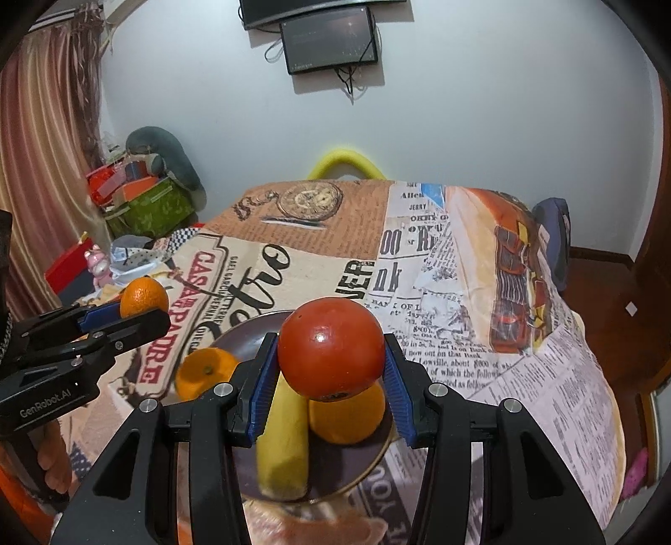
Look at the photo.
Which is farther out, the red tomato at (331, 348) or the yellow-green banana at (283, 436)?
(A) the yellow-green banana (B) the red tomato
A
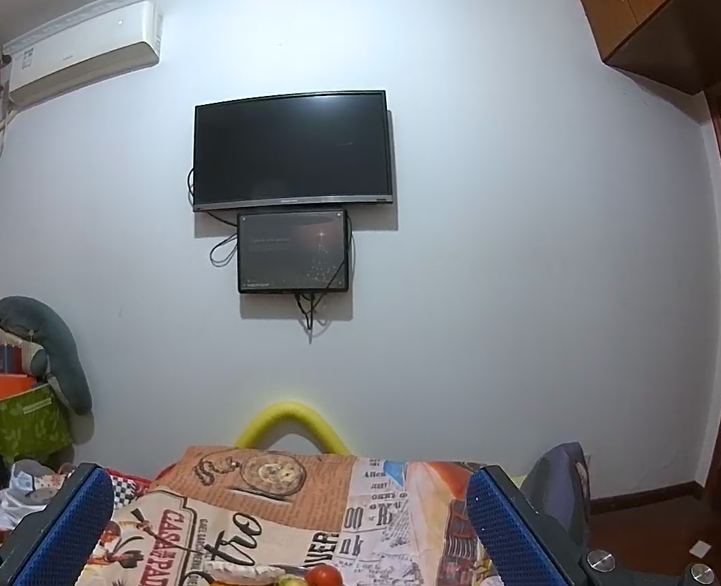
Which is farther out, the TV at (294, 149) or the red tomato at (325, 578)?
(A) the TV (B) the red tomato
A
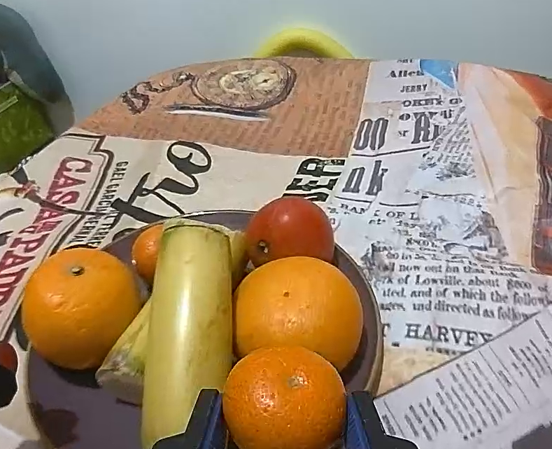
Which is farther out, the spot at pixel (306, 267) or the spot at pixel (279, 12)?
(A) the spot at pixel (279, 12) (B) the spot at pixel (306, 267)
A
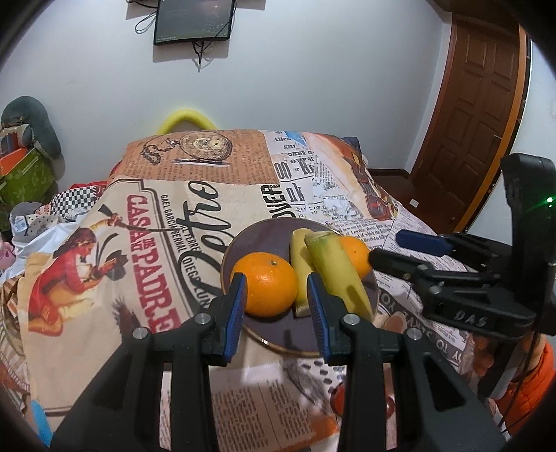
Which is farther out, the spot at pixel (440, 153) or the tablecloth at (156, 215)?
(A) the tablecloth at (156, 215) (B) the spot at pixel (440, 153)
B
